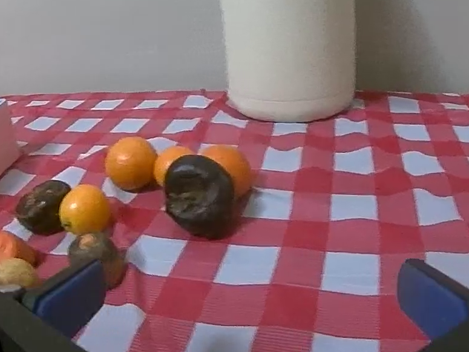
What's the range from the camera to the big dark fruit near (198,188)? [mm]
261 mm.
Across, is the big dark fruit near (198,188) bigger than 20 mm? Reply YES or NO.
YES.
